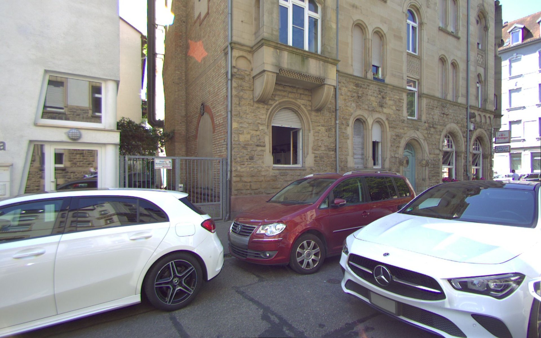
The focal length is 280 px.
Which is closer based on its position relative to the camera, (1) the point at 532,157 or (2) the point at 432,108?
(2) the point at 432,108

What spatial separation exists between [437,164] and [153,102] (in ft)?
56.5

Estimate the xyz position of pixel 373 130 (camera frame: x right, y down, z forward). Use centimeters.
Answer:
(460, -179, 1263)

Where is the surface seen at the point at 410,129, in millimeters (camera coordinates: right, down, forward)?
(6886, -2003, 13818)

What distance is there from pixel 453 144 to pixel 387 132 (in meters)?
6.55

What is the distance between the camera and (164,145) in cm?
1462

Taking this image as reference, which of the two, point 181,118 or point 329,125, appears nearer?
point 329,125

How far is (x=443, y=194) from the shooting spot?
4.44 m

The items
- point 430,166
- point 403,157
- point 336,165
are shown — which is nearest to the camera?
point 336,165

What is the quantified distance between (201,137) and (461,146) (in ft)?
49.5

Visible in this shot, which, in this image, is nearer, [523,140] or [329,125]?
[329,125]

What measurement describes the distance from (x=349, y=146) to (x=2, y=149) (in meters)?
10.6

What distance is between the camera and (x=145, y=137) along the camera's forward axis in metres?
12.9

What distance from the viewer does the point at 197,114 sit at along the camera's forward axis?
11.5 metres

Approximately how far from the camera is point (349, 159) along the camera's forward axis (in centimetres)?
1148

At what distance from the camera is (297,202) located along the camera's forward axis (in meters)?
4.60

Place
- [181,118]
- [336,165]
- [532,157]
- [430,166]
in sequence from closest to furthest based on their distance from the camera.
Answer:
[336,165] < [181,118] < [430,166] < [532,157]

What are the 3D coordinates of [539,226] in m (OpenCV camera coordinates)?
(2.60, 0.51, 2.70)

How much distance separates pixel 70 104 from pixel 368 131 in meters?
11.3

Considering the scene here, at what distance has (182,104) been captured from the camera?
13255mm

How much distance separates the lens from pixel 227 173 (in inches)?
342

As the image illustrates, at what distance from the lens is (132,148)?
40.0ft

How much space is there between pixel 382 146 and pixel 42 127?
12100mm
